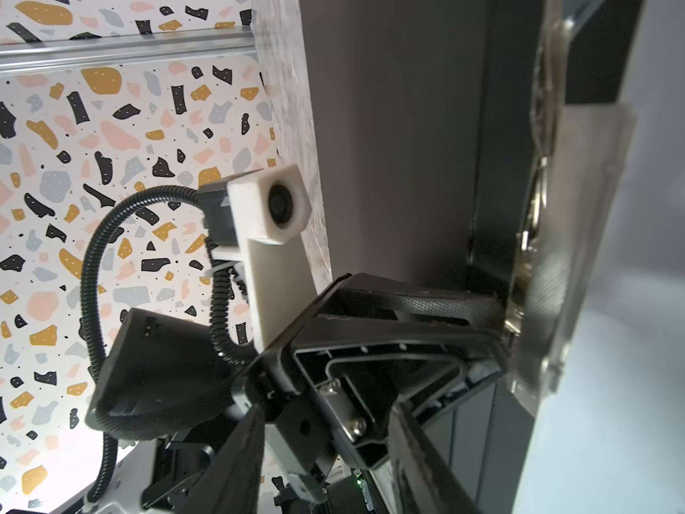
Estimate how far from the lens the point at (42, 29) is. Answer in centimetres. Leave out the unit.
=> 45.5
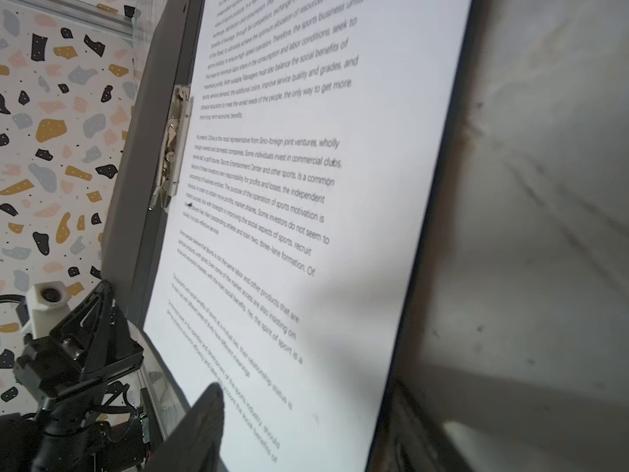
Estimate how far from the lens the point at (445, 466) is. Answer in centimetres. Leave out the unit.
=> 6.3
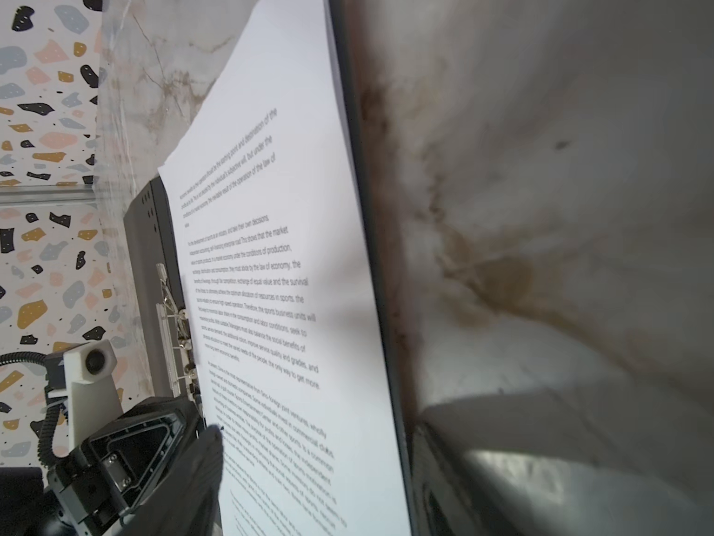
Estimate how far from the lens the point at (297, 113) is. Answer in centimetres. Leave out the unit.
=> 11.0
